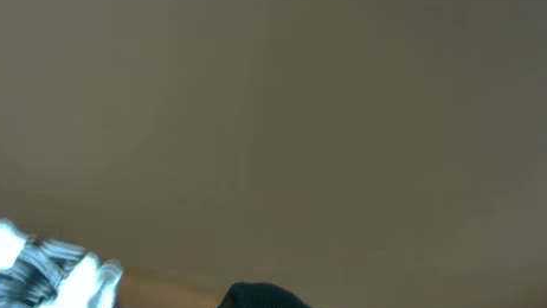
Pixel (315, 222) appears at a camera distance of 635 millimeters.
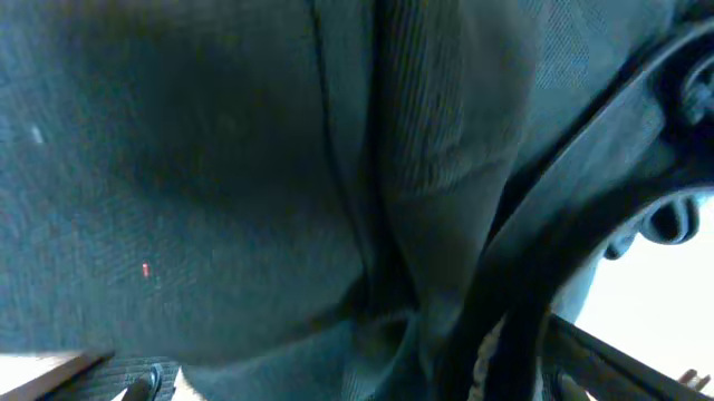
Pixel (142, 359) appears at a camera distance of 79 millimeters.
